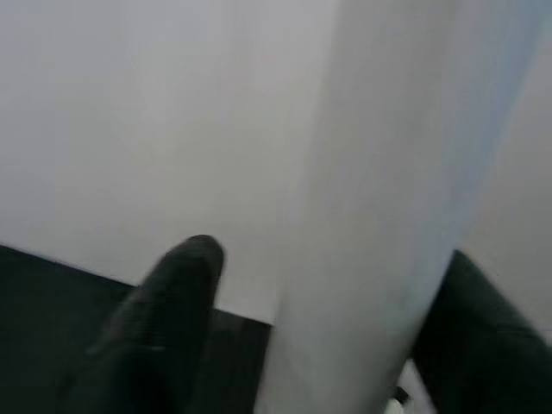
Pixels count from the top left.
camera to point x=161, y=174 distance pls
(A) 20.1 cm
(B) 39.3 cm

(B)

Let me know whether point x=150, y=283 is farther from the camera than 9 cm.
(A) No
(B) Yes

(A)

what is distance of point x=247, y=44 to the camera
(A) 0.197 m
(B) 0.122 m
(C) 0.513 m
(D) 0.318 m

(D)

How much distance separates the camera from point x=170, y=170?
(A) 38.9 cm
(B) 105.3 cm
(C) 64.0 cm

(A)

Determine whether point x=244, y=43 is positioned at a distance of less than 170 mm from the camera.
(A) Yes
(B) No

(B)

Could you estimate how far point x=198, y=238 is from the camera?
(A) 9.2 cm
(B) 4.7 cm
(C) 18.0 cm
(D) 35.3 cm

(A)

